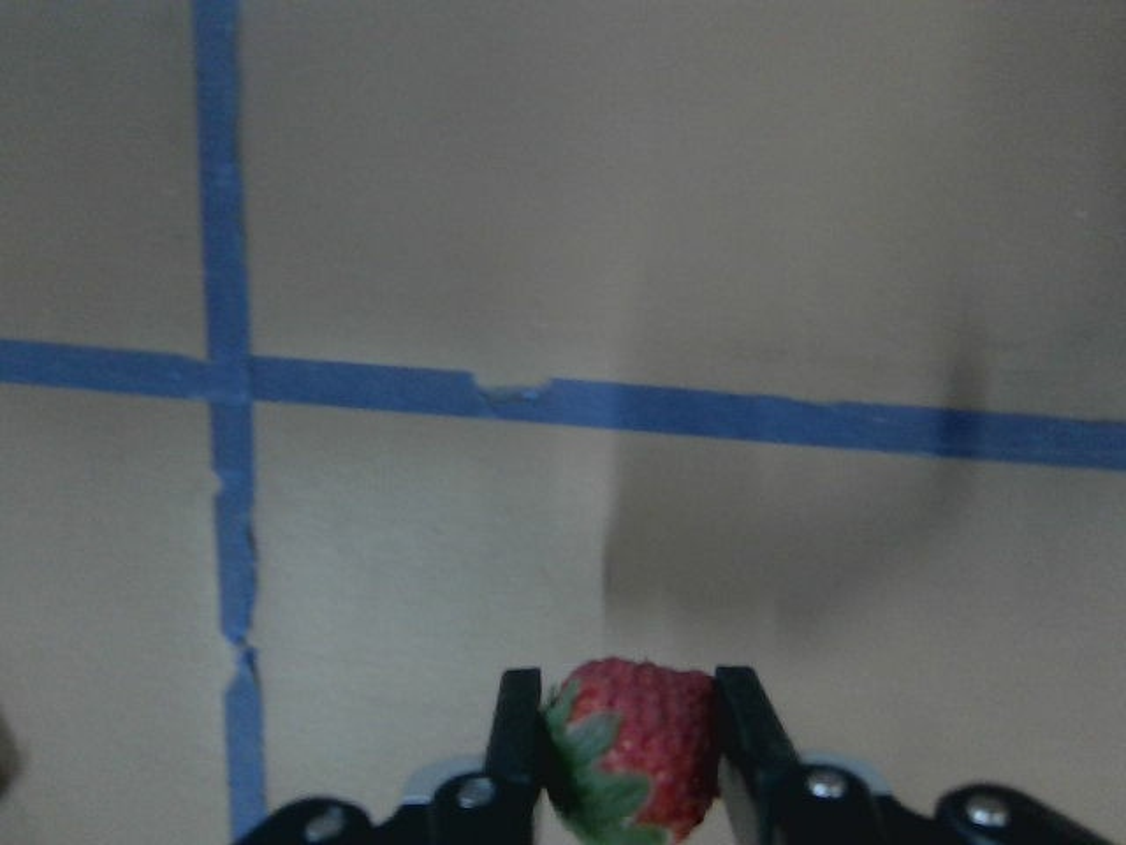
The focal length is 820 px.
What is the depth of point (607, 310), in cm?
16.8
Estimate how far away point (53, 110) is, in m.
0.170
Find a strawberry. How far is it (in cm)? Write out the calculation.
Position in the image: (630, 726)
Opposite edges: (555, 751), (716, 751)
Size in the image = 716 - 555 = 161 px
True size ~ 2.7 cm
Distance from the camera = focal length * true size / size in the image = 820 * 2.7 / 161 = 13.8 cm
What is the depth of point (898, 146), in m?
0.156
